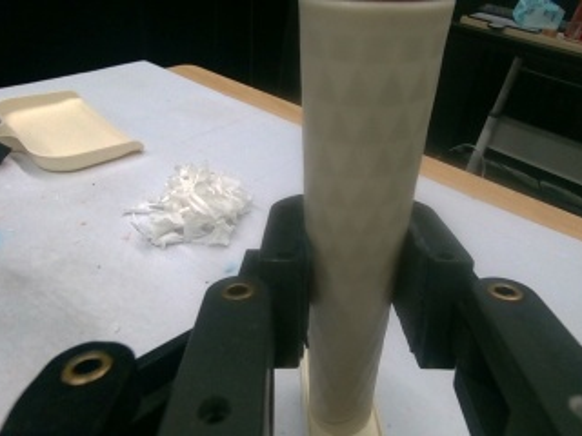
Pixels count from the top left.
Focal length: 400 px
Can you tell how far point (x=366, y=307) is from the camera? 9.3 cm
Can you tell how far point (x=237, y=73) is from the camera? 161.4 cm
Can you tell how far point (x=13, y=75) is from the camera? 110.6 cm
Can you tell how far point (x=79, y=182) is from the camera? 40.1 cm
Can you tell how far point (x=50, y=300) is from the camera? 28.5 cm
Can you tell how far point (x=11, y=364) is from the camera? 24.5 cm
